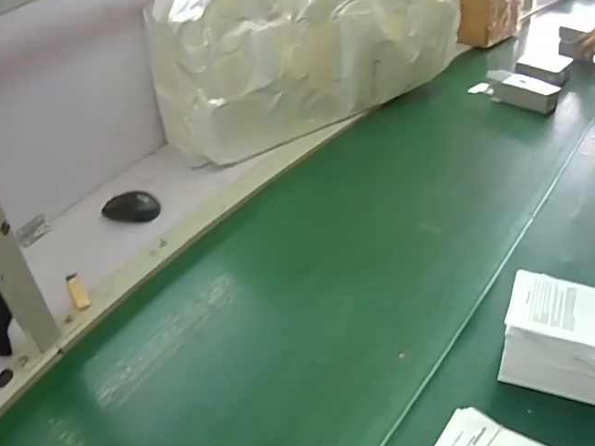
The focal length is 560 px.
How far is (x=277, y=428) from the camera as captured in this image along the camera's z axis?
541 millimetres

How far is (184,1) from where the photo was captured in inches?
34.49

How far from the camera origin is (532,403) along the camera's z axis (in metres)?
0.521

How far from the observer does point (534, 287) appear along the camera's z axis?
553 mm

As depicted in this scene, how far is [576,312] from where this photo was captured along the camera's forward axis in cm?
51.5

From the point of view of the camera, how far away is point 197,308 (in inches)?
27.20

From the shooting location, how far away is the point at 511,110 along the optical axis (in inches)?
45.59
